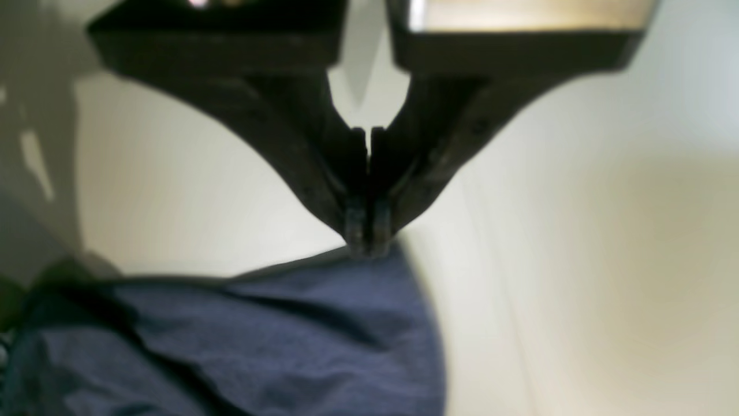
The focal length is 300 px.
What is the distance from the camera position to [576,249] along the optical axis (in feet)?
0.672

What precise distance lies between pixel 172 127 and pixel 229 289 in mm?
125

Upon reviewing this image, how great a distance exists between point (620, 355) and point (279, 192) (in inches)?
10.64

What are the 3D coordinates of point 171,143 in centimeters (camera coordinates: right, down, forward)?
(-13.8, -4.4, 21.7)

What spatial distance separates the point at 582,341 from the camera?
0.723 feet

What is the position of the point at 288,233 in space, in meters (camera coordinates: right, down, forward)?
(-0.062, 0.021, 0.228)

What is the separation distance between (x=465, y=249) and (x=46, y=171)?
321 millimetres

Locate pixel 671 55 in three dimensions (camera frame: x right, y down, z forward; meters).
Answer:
(0.169, -0.085, 0.169)

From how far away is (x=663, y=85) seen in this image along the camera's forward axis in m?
0.173

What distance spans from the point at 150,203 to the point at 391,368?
22.5cm

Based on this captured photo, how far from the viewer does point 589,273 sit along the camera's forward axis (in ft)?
0.682

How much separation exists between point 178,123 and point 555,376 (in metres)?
0.324

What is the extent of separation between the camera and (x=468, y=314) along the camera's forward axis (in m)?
0.228

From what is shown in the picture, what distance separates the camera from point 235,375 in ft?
0.831

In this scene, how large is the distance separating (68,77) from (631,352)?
43.4 cm

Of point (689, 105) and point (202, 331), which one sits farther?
point (202, 331)

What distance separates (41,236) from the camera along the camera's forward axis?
0.820 feet

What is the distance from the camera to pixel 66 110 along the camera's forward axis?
0.707 ft

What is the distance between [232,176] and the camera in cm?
21.9

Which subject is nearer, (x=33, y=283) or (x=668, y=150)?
(x=668, y=150)
